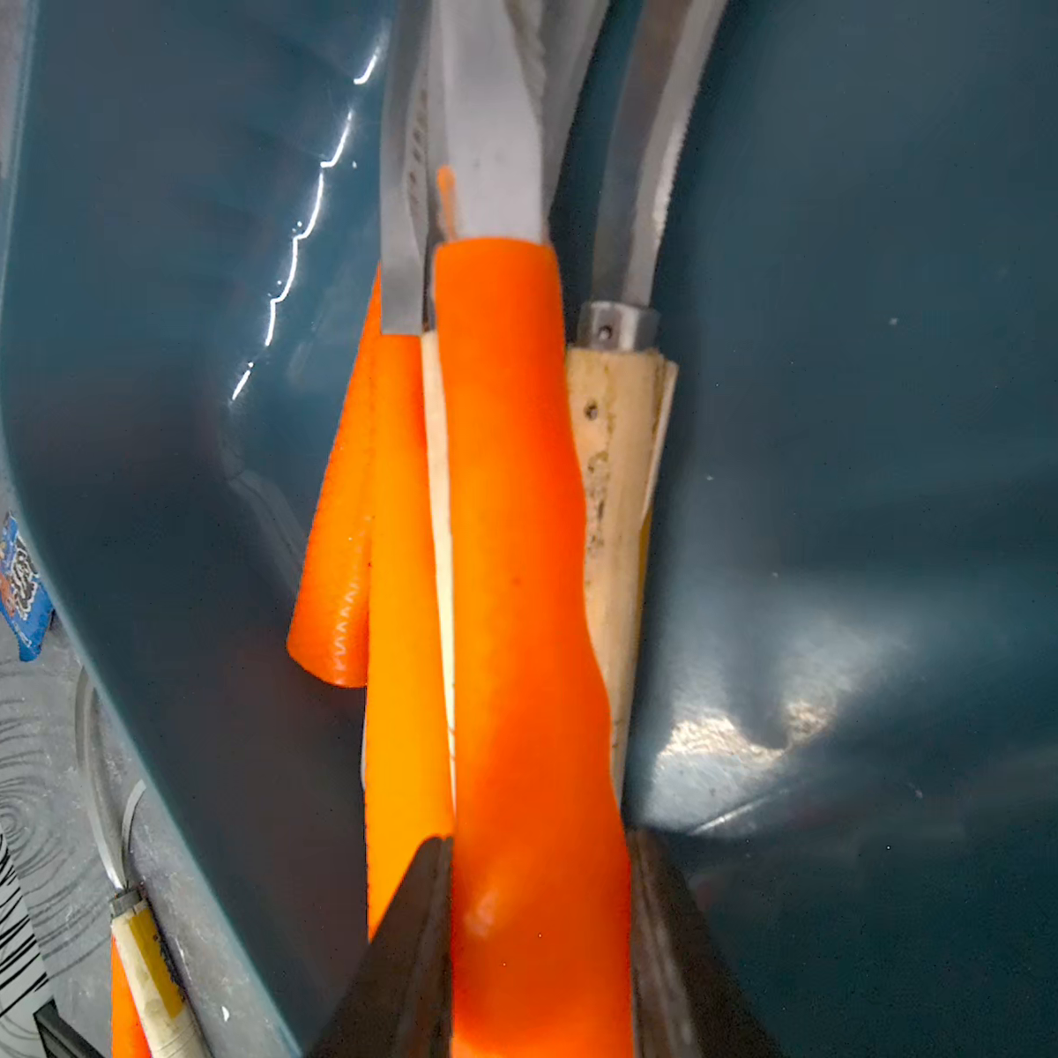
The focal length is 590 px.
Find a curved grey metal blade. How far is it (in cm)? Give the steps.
Location: (652, 108)
Endpoints: (611, 138), (678, 155)
Apparent span = √((678 − 611)² + (155 − 138)²) = 69 px
Real span ≈ 1.3 cm
Distance = focal length × real span ÷ apparent span = 590 × 1.3 ÷ 69 = 11.1 cm
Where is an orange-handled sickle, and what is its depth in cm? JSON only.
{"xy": [540, 912], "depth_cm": 7.1}
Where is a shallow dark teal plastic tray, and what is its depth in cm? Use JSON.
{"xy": [1017, 733], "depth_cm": 10.9}
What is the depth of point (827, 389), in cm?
11.3
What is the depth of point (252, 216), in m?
0.168
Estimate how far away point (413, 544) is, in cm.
13.6
